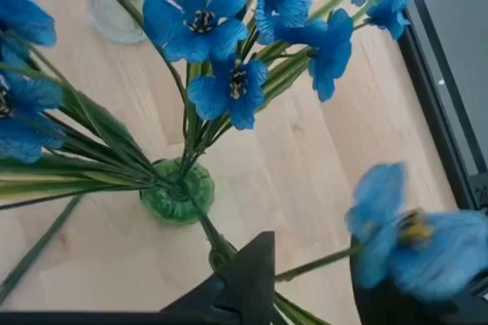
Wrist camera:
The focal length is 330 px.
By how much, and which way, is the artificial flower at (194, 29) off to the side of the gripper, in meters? 0.042 meters left.
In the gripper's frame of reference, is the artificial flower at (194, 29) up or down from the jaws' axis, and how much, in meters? Move 0.067 meters up.
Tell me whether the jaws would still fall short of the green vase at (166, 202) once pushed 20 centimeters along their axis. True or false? false
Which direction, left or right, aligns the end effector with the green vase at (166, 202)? Left.
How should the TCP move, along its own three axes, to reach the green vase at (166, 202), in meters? Go 0.110 meters left, 0.055 meters down and 0.162 meters forward.
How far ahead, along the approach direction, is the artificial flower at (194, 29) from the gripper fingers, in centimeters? 3.2 centimeters from the fingertips.
